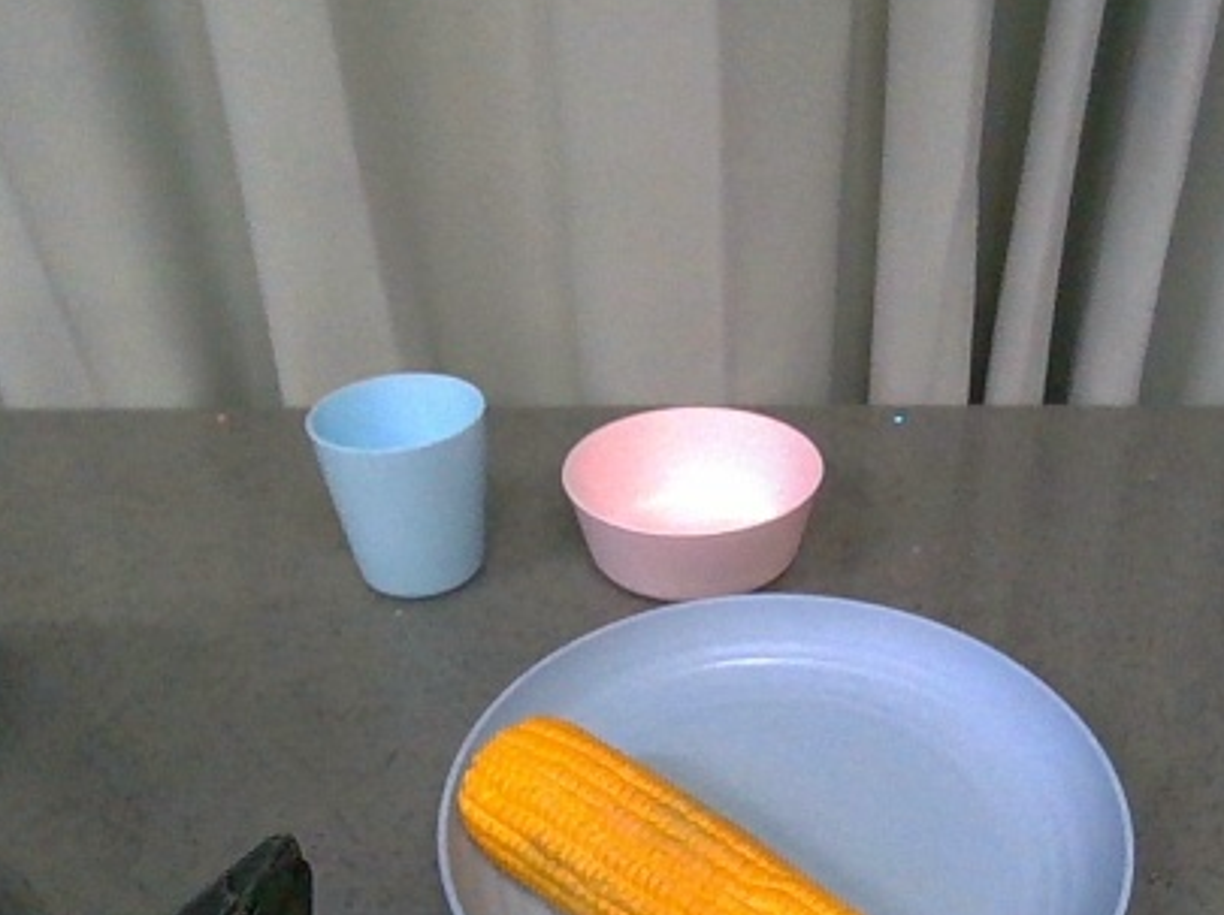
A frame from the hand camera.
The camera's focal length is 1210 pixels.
- If the camera were centred on the corn and should pan to centre the cup, which pan direction would be an error, right or left?
- Right
- A robot computes the horizontal offset from the cup to the corn in image pixels, with x increasing rightward. Is that offset positive or negative?
- Positive
- Trimming the picture strip by strip from its top, does the cup survive longer than the corn?
- No
- Which of the corn or the cup has the larger y coordinate if y increases downward in the image?
- The corn
- A robot reported the cup as the more distant object compared with the corn. Was that report accurate?
- Yes
